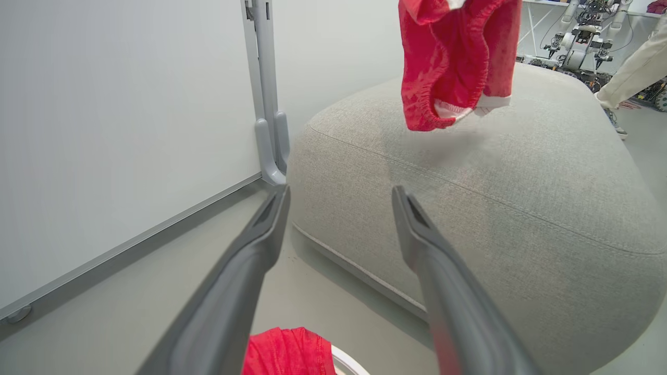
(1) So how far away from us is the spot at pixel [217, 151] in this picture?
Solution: 0.627 m.
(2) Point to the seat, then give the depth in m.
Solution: [494, 198], 0.314 m
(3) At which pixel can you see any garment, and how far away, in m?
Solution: [447, 57], 0.271 m
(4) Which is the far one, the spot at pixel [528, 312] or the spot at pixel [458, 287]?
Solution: The spot at pixel [528, 312].
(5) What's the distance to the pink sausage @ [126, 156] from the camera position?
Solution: Not in view.
